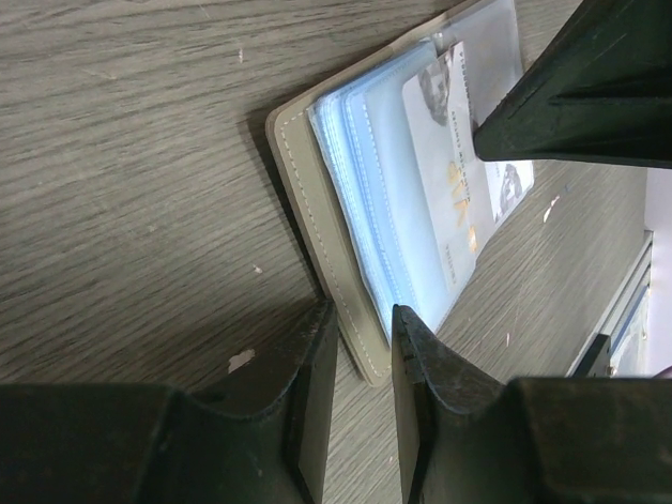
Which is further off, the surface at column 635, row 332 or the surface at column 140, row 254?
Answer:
The surface at column 635, row 332.
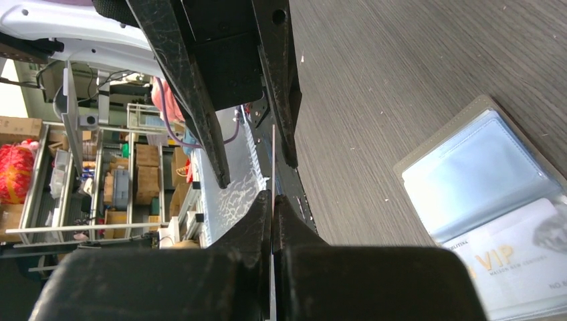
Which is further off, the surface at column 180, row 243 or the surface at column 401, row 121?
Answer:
The surface at column 180, row 243.
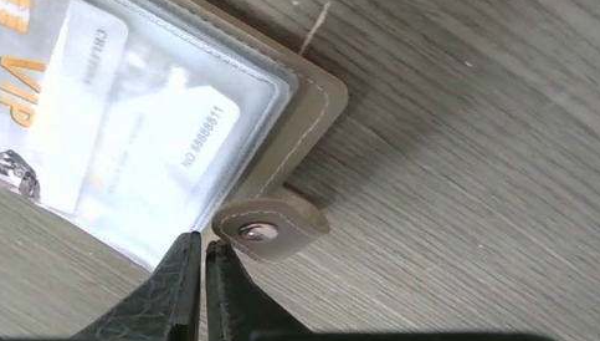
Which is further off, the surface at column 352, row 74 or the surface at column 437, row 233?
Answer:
The surface at column 437, row 233.
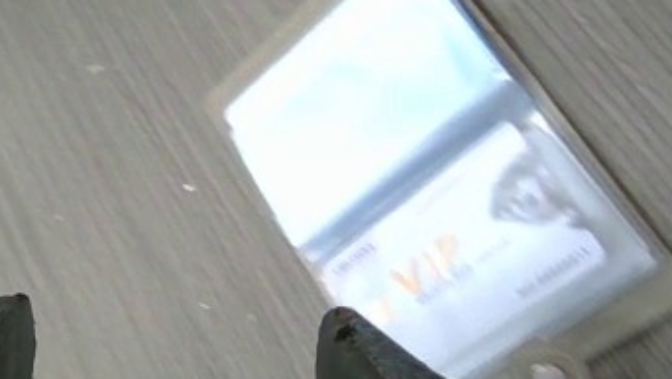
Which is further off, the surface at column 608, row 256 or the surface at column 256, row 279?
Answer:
The surface at column 256, row 279.
